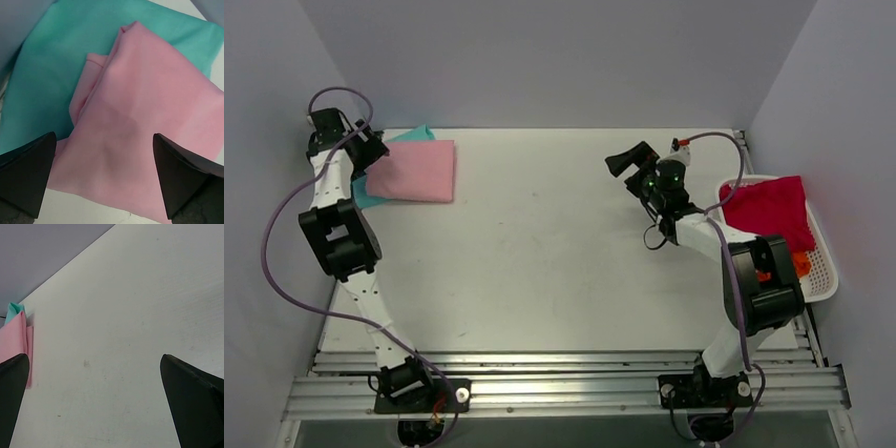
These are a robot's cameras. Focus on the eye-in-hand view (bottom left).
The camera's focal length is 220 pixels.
Is the pink t-shirt at (9, 345) less than 1 metre from the camera?
Answer:
yep
I want to know how far the point at (119, 388) is from the camera. Round it.
Answer:
It's 0.34 metres away.
Find the depth of the point at (116, 344). Round it.
Answer:
That's 0.36 metres.
Measure the point at (116, 344) to the point at (59, 337), straight line. Round it.
Answer:
Somewhere around 0.19 metres.
